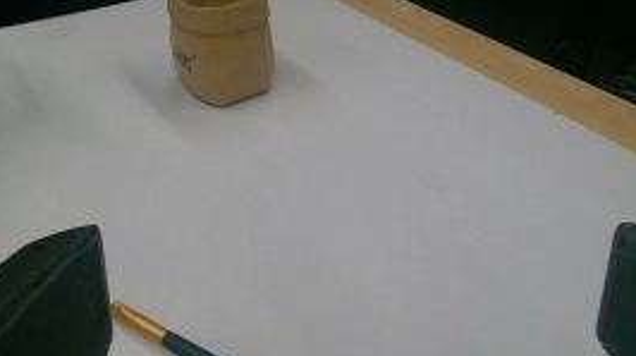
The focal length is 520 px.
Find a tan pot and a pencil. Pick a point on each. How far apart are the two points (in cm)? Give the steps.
Tan pot: pixel (218, 29), depth ≈ 35.5 cm
Pencil: pixel (173, 342), depth ≈ 23.2 cm
Offset across the image ≈ 18.2 cm
Depth offset = 35.5 − 23.2 = 12.3 cm
Straight-line distance = √(offset across the image² + depth offset²) = √(18.2² + 12.3²) = 22.0 cm
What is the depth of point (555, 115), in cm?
38.8
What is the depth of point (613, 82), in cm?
172.5
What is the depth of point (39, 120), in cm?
37.9
